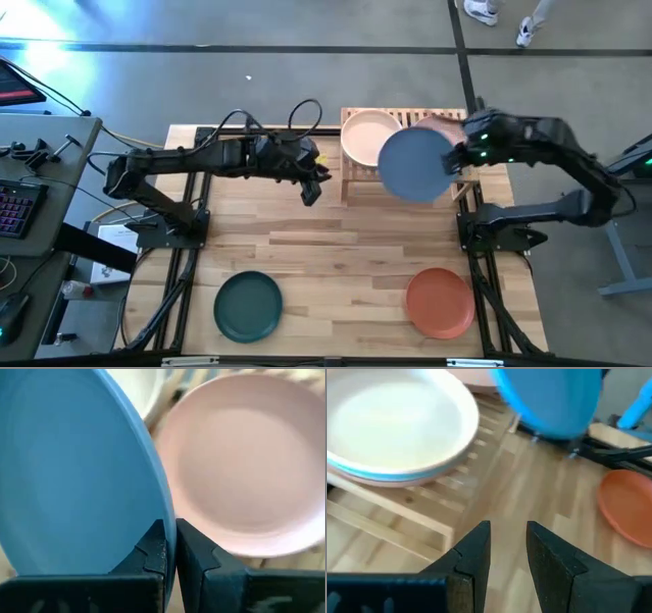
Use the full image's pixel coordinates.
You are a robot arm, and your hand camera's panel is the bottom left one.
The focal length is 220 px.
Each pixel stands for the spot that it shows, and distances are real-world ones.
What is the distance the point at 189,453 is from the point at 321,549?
0.30 metres

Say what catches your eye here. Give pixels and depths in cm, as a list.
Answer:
- pale pink plate [261,464]: 25.1 cm

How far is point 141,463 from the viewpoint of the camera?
105mm

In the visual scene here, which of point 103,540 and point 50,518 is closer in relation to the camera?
point 103,540

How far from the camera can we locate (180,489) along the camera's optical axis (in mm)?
243

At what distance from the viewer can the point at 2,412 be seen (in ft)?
0.48

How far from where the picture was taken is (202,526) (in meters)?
0.24

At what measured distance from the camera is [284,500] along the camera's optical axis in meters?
0.24

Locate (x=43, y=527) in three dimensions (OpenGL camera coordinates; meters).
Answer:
(-0.096, -0.029, -0.171)

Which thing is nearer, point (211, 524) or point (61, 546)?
point (61, 546)

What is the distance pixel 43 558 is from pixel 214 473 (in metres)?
0.19

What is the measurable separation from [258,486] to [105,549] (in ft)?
0.60

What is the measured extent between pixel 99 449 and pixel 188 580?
8.2 cm

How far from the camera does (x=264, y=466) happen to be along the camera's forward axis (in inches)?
9.83

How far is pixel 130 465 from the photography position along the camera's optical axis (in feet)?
0.36

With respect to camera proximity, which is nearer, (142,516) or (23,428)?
(142,516)

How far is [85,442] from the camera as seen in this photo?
0.409ft

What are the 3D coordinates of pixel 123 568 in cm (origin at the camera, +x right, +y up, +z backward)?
(-1.1, -2.1, -6.0)
